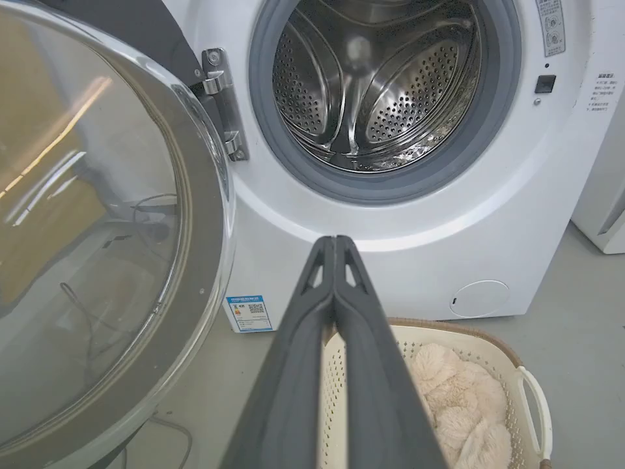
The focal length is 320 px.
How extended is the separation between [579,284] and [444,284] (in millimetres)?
408

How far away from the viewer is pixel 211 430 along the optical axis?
568mm

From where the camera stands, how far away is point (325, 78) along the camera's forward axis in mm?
725

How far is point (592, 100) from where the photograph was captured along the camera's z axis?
0.354 meters

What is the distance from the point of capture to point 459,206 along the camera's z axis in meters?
0.483

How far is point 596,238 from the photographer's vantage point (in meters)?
0.750

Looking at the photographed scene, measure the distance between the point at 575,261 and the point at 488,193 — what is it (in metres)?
0.504

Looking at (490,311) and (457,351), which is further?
(490,311)

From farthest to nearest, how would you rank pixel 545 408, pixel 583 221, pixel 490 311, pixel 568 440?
pixel 583 221, pixel 490 311, pixel 568 440, pixel 545 408

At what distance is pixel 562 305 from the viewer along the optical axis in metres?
0.651

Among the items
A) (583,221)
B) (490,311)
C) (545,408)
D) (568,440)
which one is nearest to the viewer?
(545,408)

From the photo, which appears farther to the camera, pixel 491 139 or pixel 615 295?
pixel 615 295

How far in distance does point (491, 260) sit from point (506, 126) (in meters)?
0.234

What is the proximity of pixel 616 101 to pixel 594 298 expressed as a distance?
502mm

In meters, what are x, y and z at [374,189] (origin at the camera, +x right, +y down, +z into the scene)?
(0.094, -0.070, 0.484)

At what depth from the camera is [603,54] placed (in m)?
0.322

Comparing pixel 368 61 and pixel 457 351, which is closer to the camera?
pixel 457 351

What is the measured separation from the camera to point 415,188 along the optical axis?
47.2 cm

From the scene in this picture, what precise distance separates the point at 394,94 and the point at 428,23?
0.160 meters

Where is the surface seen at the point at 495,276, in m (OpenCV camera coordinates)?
(0.332, 0.077, 0.551)

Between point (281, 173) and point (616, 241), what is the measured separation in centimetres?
83.5

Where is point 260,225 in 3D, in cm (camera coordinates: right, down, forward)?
(-8.2, -1.5, 50.3)

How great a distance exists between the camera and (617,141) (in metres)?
0.646
